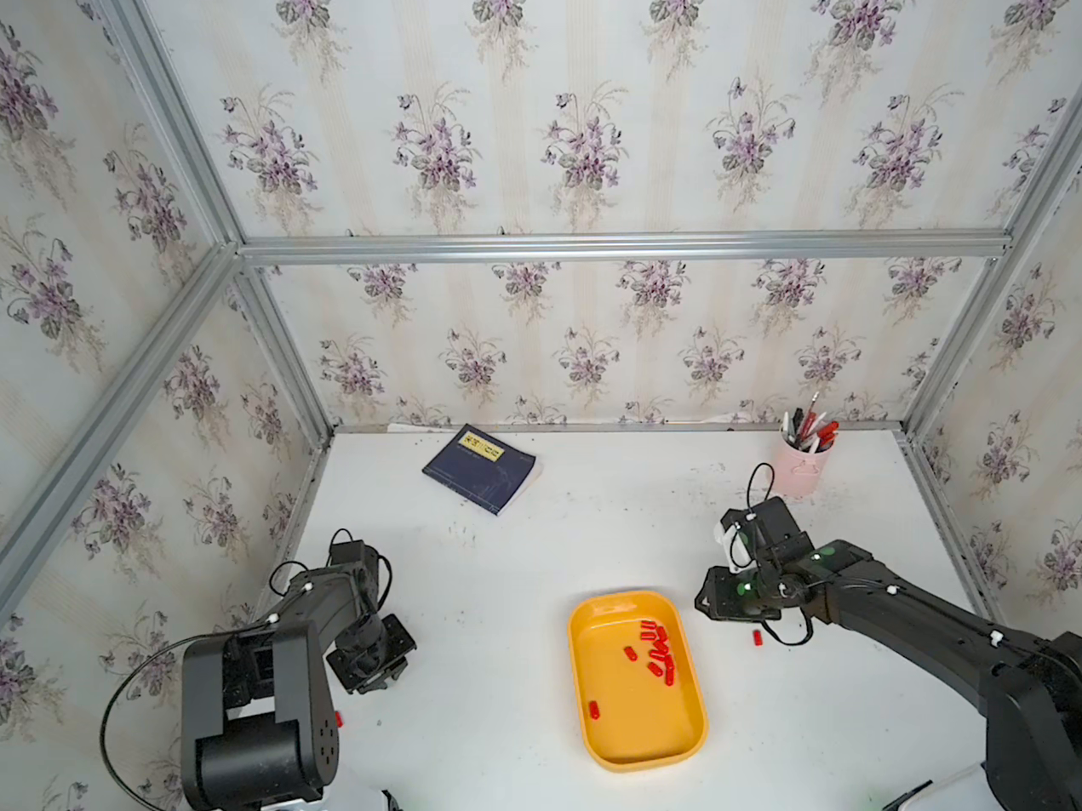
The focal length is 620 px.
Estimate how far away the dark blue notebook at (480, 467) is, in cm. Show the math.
Opposite edges: (464, 496), (497, 438)
Actual size ≈ 12.8 cm
Size in pixels = sqrt((497 - 464)^2 + (496 - 438)^2) = 67 px
Depth = focal length * actual size / size in pixels = 620 * 12.8 / 67 = 118.4 cm
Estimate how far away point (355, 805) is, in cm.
59.1
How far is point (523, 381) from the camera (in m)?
1.19
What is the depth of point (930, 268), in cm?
102.9
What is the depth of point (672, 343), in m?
1.14
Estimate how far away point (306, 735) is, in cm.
45.8
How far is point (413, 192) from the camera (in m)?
0.92
